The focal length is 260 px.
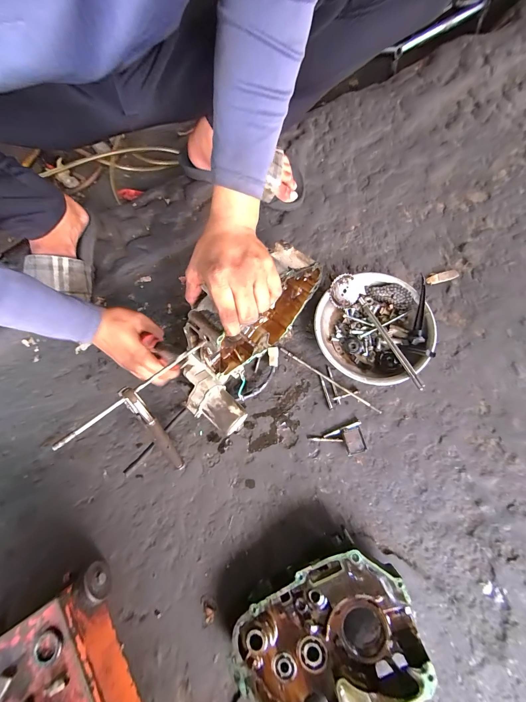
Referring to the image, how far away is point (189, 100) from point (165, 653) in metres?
0.790

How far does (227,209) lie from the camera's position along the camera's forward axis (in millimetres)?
295

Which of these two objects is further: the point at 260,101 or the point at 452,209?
the point at 452,209

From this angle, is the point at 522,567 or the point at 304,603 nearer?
the point at 304,603

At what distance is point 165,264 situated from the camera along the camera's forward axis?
1.808 feet

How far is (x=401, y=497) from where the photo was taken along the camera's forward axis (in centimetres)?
43.1

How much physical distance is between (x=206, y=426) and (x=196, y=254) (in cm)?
29.6

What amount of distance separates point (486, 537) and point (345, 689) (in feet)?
0.961

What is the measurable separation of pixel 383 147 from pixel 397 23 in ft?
1.145

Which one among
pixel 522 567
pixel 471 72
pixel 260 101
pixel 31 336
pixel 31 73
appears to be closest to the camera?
pixel 31 73

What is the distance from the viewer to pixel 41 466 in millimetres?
454

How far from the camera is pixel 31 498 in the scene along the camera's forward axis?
0.440 m

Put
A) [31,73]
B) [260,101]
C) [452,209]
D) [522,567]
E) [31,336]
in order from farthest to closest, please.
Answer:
1. [452,209]
2. [31,336]
3. [522,567]
4. [260,101]
5. [31,73]

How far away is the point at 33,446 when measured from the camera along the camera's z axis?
0.463 m

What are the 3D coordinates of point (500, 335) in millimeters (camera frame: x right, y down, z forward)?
(452, -30, 500)

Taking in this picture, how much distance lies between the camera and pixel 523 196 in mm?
589

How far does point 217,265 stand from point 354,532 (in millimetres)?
447

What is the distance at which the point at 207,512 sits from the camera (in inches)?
16.97

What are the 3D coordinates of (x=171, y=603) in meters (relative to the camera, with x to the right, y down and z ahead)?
(-0.138, 0.384, 0.400)

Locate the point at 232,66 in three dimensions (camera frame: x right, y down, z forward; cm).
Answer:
(-2.8, -26.1, 24.3)

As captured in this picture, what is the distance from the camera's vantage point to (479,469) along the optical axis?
17.26 inches

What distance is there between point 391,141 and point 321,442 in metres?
0.702

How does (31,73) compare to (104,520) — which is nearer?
(31,73)
